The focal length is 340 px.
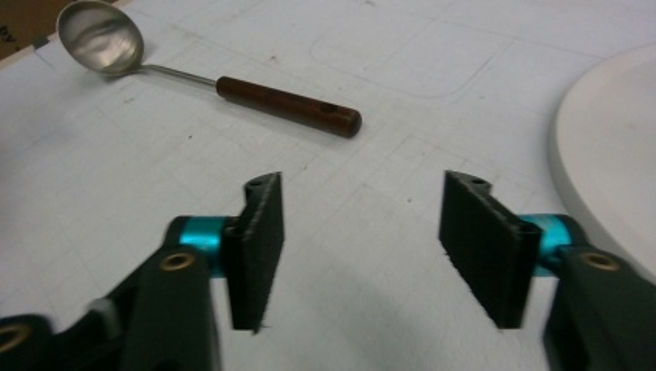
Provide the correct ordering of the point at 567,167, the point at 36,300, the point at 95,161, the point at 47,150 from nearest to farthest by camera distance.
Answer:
the point at 567,167 < the point at 36,300 < the point at 95,161 < the point at 47,150

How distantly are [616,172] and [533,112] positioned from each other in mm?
63

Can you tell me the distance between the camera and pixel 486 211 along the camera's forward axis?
0.256 ft

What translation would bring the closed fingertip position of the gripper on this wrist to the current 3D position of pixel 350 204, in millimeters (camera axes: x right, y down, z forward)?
(4, 5, 81)

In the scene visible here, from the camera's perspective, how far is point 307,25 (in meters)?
0.330

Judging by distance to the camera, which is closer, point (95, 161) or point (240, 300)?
point (240, 300)

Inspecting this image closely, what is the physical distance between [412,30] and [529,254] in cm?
27.2

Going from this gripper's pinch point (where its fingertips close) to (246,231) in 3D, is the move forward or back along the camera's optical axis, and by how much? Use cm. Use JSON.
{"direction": "back", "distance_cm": 3.8}

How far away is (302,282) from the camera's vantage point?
17.0 cm

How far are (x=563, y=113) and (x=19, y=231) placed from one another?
1.166 ft

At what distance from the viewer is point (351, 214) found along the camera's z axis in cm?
18.9

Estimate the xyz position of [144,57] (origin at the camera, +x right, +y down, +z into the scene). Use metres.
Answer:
(-0.192, -0.133, 0.351)

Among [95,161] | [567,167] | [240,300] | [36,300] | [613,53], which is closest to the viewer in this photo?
[240,300]

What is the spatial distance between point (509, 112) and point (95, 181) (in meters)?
0.292

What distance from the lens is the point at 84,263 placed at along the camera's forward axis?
0.201 meters

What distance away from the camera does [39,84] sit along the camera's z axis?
358 mm

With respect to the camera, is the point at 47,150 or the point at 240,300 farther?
the point at 47,150

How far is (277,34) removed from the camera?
33.0 cm

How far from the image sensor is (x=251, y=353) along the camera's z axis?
15.3 centimetres

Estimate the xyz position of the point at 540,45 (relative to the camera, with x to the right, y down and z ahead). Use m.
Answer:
(0.159, -0.104, 0.248)

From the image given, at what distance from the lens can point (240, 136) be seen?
9.67 inches

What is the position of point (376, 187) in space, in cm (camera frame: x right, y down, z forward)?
(2.9, 0.2, 19.7)

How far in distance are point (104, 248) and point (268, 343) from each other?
12.6 centimetres

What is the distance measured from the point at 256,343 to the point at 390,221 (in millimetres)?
90

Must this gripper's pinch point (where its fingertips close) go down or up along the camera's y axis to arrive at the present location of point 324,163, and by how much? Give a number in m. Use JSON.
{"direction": "up", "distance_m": 0.021}

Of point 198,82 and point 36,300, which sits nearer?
point 36,300

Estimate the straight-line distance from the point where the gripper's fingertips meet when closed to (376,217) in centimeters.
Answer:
7.5
